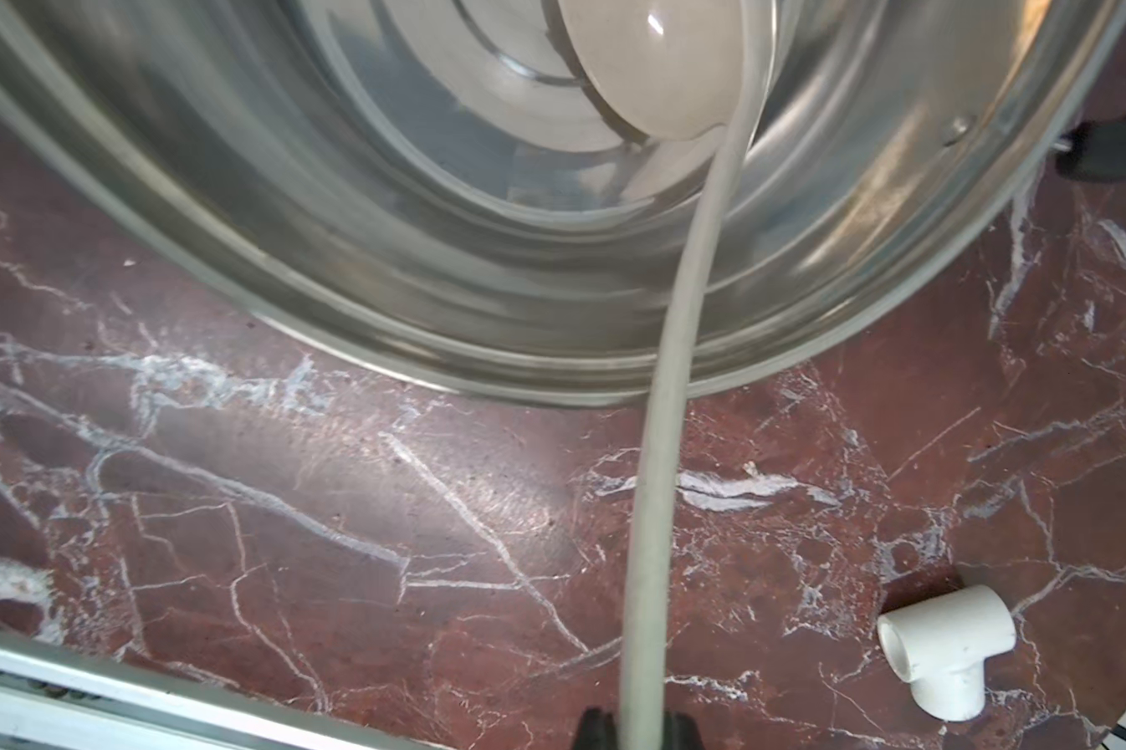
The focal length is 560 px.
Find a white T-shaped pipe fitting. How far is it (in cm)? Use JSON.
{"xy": [947, 633], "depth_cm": 30.2}
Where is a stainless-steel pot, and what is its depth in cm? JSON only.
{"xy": [350, 135], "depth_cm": 19.7}
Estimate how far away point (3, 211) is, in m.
0.195
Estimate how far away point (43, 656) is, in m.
0.241
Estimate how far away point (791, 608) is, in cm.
31.3
